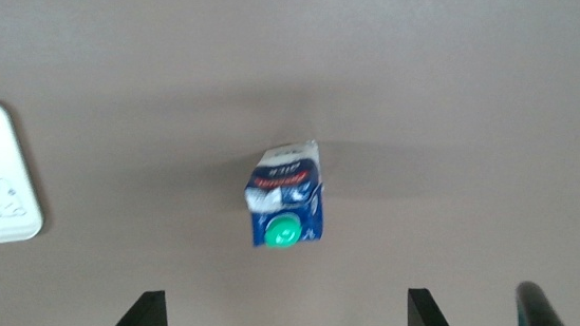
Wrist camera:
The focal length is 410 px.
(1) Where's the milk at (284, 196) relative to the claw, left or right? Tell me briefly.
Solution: left
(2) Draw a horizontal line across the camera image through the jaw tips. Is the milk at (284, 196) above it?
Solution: Yes.
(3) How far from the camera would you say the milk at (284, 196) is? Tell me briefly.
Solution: I'd estimate 396 mm.
